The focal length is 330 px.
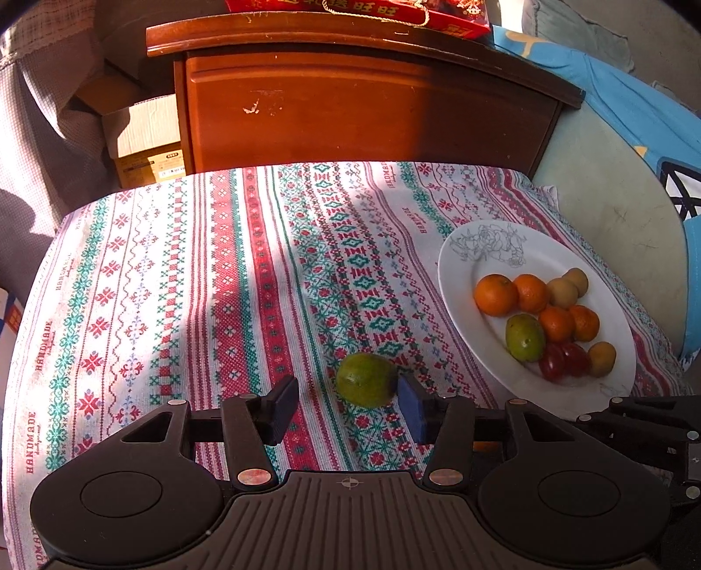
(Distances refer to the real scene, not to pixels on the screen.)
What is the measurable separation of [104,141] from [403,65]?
15.86 inches

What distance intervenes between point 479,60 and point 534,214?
0.622 ft

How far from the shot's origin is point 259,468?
0.064 meters

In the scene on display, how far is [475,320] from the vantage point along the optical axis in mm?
211

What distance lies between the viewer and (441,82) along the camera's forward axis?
0.273m

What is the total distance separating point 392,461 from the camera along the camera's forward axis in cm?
15.8

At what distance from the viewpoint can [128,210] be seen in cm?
24.2

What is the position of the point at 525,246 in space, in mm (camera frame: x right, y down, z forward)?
(169, -55, 284)

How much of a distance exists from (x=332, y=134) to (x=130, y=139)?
286 mm

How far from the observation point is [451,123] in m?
0.317

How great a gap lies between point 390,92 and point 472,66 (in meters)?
0.092

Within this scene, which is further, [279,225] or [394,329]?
[279,225]

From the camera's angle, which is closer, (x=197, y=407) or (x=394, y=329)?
(x=197, y=407)

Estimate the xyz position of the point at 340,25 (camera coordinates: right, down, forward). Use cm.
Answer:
(-1.0, -23.3, 20.1)

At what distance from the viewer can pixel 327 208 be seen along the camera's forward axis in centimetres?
27.6

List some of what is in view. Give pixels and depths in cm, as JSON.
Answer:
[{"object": "patterned tablecloth", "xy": [175, 272], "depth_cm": 21.5}, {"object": "white plate", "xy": [473, 259], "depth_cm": 25.6}, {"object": "green fruit", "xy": [366, 379], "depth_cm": 16.1}, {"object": "wooden cabinet", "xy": [359, 110], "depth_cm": 28.7}]

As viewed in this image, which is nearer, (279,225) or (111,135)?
(279,225)

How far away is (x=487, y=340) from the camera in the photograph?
7.95 inches
